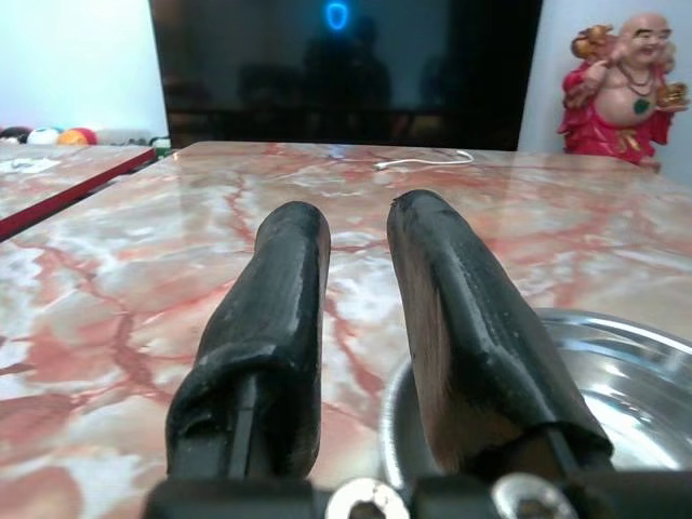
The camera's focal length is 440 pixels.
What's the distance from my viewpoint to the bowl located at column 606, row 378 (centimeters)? 24.0cm
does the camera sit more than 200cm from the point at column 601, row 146 no
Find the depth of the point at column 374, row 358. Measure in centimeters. 29.0cm
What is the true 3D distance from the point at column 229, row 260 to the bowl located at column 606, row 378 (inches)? 12.4in
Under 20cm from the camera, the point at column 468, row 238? yes
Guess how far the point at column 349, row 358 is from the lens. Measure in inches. 11.4in
